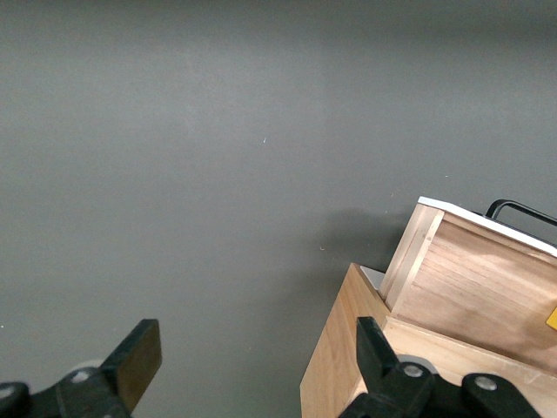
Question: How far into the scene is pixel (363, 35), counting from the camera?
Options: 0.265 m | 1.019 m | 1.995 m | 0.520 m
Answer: 0.520 m

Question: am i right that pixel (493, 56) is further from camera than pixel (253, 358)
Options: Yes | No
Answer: No

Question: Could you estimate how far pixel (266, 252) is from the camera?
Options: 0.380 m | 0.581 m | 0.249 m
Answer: 0.581 m

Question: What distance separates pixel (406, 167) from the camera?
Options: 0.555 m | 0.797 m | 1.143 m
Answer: 0.555 m

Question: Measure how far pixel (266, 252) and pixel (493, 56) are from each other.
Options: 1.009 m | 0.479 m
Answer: 0.479 m

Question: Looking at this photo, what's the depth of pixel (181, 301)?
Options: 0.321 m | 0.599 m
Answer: 0.599 m

